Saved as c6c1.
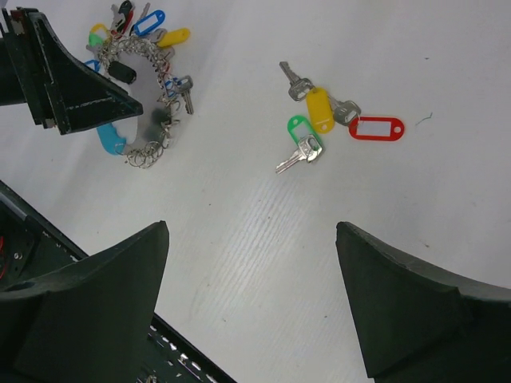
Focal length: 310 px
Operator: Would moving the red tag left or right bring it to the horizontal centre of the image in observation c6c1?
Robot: left
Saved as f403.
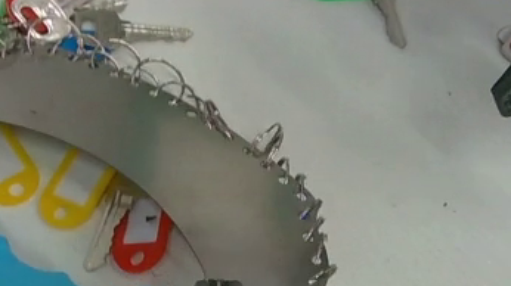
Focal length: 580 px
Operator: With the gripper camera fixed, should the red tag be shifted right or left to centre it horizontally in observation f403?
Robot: right
